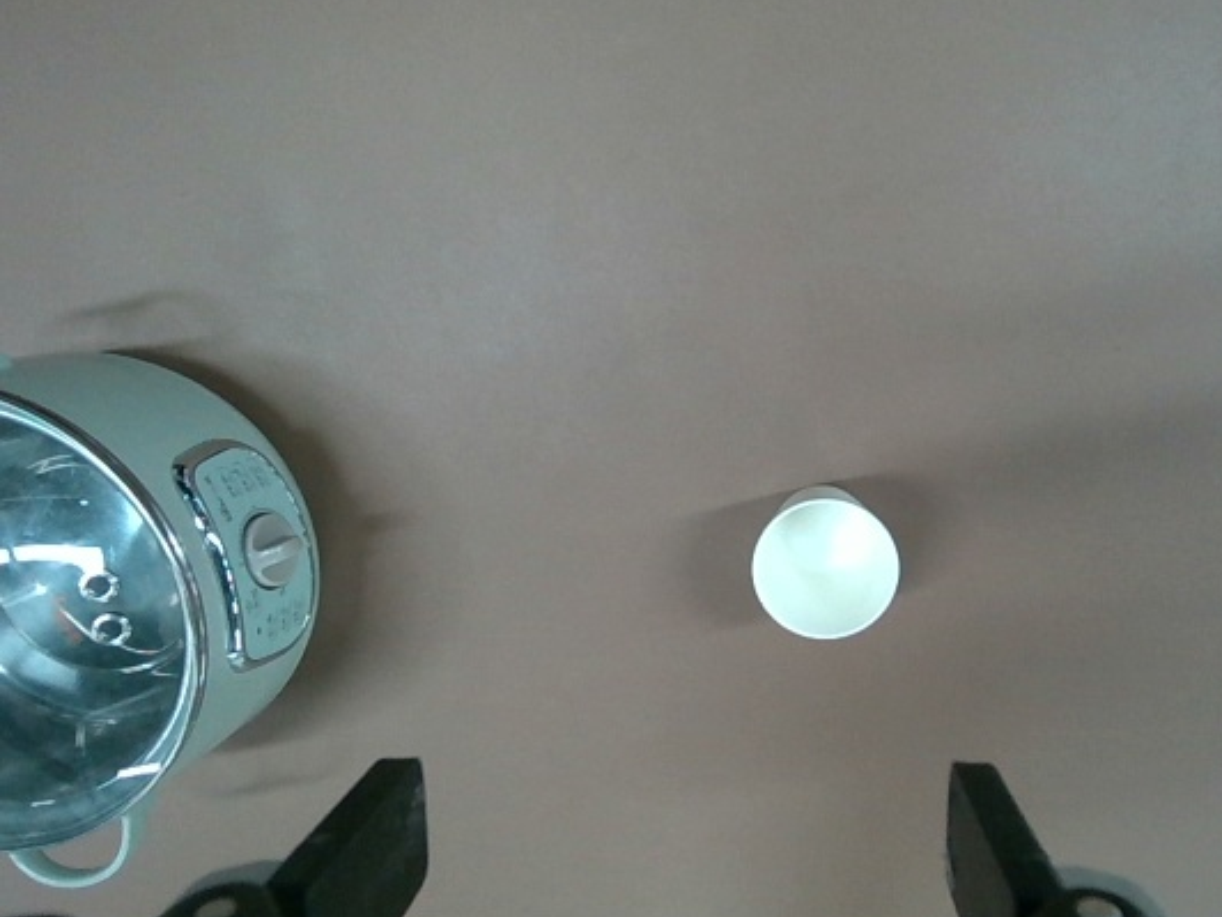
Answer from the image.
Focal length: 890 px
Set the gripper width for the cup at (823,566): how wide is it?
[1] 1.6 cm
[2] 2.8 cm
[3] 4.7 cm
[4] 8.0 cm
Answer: 4
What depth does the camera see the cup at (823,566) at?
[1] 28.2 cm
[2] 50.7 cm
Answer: 2
